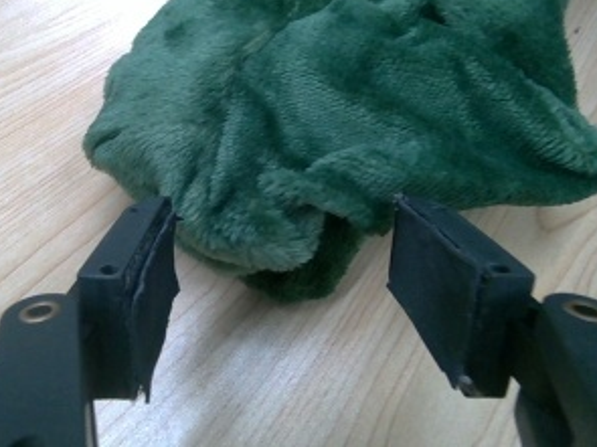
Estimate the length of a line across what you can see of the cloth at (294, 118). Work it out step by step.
Actual size ≈ 14.0 cm
Edge pixels: (114, 176), (564, 34)
Size in the image = √((564 − 114)² + (176 − 34)²) = 472 px
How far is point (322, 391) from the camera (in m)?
0.131
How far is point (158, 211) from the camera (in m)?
0.091
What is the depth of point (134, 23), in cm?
21.7
